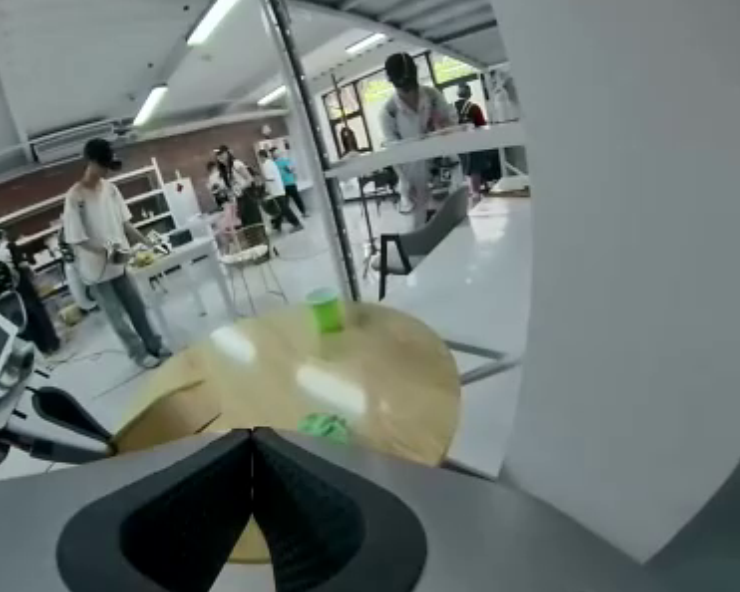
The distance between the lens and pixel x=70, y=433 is 0.16 m.
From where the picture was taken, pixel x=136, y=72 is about 2.23 m away.
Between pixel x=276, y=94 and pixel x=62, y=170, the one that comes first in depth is pixel x=62, y=170.
